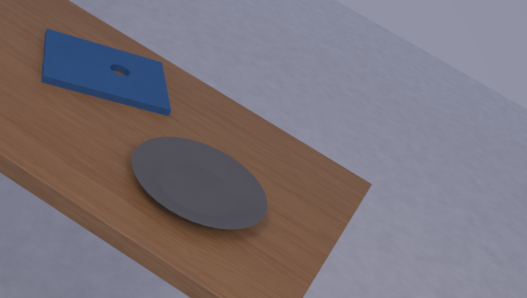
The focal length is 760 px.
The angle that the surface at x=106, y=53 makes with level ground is 0 deg.
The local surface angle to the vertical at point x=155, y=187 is 70 deg.
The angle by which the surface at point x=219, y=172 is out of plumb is 71 deg.
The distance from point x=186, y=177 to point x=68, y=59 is 31.6 centimeters.
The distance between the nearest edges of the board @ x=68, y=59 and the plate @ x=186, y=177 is 9.2 centimeters.
